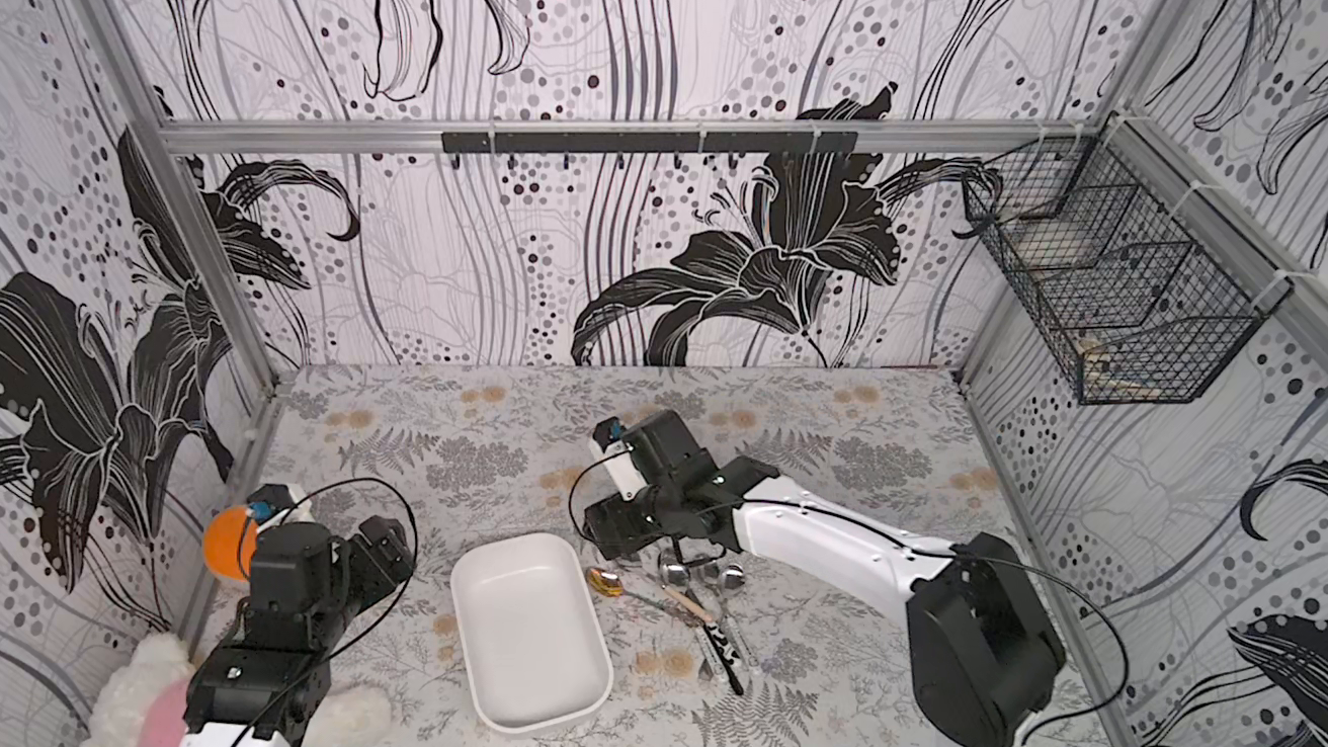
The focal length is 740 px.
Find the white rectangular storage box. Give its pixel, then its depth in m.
(533, 634), 0.940 m
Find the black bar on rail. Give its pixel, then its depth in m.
(453, 143), 0.925 m
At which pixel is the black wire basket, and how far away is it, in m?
(1118, 262), 0.911 m
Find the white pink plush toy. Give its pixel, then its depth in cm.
(144, 712), 77.8 cm
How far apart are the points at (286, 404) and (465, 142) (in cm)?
54.1
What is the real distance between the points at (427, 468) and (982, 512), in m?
0.81
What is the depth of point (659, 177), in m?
1.01
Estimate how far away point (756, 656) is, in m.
0.92
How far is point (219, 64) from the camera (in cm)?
88.2
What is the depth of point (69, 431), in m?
0.80
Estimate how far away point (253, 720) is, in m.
0.50
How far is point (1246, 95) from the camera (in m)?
0.76
